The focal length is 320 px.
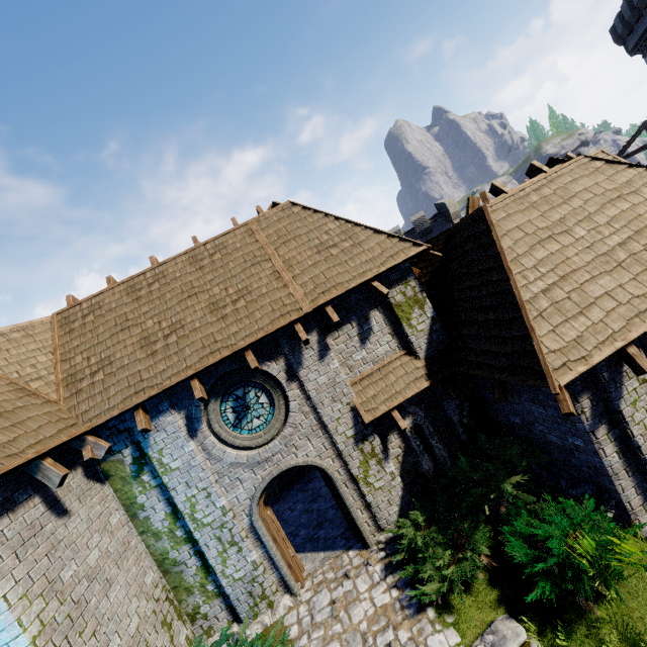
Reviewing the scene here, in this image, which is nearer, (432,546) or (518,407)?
(432,546)

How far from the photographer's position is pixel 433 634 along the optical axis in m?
5.77

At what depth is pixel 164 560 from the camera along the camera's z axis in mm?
7508

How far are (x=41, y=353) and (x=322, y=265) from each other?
23.8ft

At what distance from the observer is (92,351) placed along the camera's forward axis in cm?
791

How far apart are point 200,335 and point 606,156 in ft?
47.8

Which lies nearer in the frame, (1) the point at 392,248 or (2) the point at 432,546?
(2) the point at 432,546

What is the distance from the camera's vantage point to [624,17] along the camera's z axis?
2612 centimetres

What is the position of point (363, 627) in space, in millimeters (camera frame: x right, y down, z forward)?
(797, 6064, 6457)

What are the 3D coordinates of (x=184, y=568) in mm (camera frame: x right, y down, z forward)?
(-3251, 5734, 7566)

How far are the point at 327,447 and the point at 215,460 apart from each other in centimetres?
267

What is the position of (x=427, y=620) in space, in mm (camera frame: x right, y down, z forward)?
(1932, 5532, 6031)

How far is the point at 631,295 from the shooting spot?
19.1 feet

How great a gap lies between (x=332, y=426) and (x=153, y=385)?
4.24m

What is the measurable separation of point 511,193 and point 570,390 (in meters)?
4.55

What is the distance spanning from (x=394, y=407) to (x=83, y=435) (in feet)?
22.5

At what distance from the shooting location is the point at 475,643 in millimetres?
5453

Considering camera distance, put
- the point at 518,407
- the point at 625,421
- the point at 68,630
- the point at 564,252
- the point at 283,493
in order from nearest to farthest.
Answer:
the point at 68,630, the point at 625,421, the point at 564,252, the point at 518,407, the point at 283,493

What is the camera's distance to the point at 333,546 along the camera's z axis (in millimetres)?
8734

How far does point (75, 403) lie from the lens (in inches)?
285

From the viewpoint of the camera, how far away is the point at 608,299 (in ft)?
19.2

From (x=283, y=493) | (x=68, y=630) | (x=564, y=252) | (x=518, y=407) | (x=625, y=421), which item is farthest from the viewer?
(x=283, y=493)
